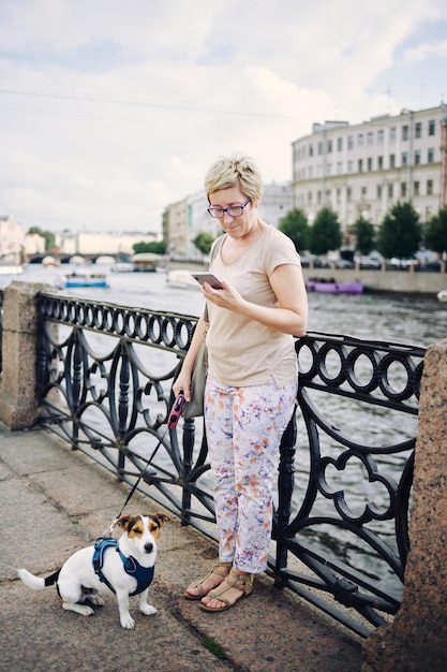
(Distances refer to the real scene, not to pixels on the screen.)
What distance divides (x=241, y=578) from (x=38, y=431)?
3.05m

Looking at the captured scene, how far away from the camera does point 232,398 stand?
2738 millimetres

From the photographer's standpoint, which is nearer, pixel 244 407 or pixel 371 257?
pixel 244 407

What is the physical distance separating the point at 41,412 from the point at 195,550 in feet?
8.60

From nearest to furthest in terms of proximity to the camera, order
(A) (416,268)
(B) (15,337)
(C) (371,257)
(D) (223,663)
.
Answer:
1. (D) (223,663)
2. (B) (15,337)
3. (A) (416,268)
4. (C) (371,257)

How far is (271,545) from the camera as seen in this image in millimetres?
3686

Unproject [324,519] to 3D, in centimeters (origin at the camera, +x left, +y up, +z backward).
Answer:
(-41, -73, -286)

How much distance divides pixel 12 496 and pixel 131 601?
4.56 feet

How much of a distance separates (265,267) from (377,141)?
8063 centimetres

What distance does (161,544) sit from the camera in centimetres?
340

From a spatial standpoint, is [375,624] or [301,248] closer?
[375,624]

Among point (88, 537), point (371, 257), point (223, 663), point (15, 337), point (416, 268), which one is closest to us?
point (223, 663)

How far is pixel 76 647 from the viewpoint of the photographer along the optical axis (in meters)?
2.49

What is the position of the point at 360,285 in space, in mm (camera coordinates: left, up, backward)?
(-9917, 3680, -51469)

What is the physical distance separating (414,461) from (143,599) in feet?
3.81

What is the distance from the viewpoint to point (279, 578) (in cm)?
301

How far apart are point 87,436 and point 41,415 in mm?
935

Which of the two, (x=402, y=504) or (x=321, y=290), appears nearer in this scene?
(x=402, y=504)

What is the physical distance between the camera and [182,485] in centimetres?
370

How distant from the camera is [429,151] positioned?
71.2 m

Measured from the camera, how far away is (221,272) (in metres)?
2.72

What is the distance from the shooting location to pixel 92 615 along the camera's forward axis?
2732 millimetres

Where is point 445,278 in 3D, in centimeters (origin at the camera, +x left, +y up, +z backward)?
(-1420, 367, -4556)
